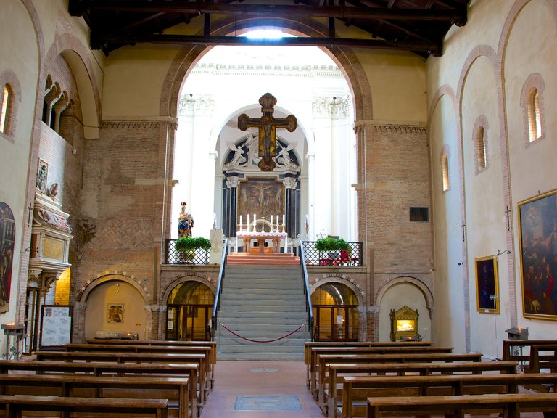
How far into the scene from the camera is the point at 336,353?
375 inches

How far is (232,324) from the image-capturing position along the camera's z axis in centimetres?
1612

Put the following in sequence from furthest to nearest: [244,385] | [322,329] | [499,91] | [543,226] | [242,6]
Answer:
1. [322,329]
2. [242,6]
3. [499,91]
4. [543,226]
5. [244,385]

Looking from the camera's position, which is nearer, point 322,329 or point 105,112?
point 105,112

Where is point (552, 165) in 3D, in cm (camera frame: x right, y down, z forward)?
(570, -90, 1193)

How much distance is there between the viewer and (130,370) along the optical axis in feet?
22.0

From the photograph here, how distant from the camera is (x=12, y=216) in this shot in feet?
43.2

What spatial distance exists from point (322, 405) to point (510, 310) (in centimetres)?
740

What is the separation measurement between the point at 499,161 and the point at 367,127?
6.39 meters

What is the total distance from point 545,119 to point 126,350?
9693 millimetres

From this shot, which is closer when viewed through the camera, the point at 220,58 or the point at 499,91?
the point at 499,91

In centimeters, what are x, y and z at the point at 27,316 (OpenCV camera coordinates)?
(-707, 303, 1590)

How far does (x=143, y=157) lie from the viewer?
19.6m

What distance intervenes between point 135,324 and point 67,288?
2.56 m

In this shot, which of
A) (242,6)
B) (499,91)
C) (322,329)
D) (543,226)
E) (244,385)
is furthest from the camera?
(322,329)

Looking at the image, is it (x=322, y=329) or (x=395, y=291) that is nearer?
(x=395, y=291)

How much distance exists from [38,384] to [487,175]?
41.1 feet

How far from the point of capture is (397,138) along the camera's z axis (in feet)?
66.1

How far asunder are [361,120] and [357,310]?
261 inches

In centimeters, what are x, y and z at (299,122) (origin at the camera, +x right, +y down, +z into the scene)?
(103, -433, 2847)

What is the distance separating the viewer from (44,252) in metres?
14.8

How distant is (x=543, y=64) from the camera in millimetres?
12348

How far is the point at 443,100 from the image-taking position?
1884 cm
